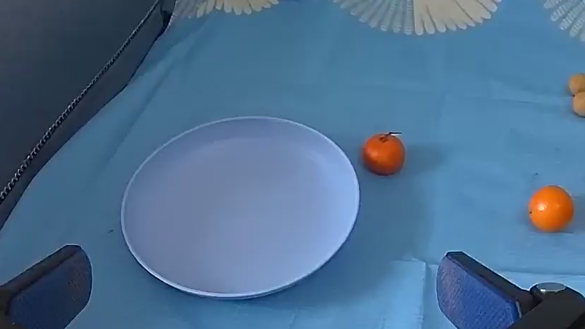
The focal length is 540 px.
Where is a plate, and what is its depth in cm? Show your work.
Position in the image: (239, 207)
Endpoints: (121, 207), (358, 207)
Span in pixels = 358 - 121 = 237 px
True span: about 19.6 cm
Distance from the camera = focal length * true span / span in pixels = 540 * 19.6 / 237 = 44.7 cm
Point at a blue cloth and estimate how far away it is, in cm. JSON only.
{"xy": [342, 50], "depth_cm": 60.8}
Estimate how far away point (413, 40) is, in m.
0.608
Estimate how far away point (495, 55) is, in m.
0.566
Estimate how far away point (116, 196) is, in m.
0.475
